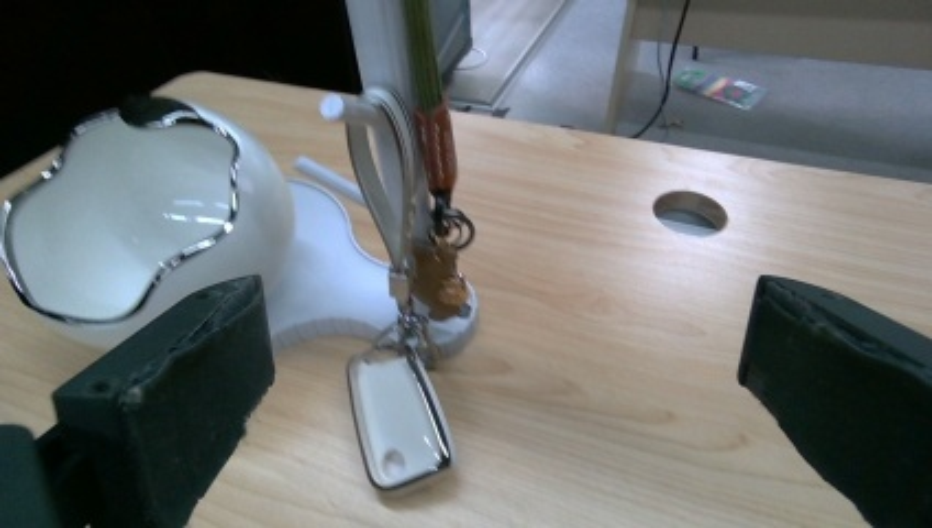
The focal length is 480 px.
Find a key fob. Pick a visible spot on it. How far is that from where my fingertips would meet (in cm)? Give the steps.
Where the fingertips would meet: at (502, 291), depth ~ 11.2 cm
Key fob: at (403, 432), depth ~ 21.4 cm
Ahead = object depth - fingertip depth = 21.4 - 11.2 = 10.2 cm
Right of the fingertips ~ -3.6 cm
Down from the fingertips ~ 6.9 cm
Total distance = sqrt(ahead**2 + right**2 + down**2) = sqrt(10.2**2 + (-3.6)**2 + 6.9**2) = 12.8 cm
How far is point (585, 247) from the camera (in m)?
0.318
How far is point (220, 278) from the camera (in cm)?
21.8
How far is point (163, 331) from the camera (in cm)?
6.9
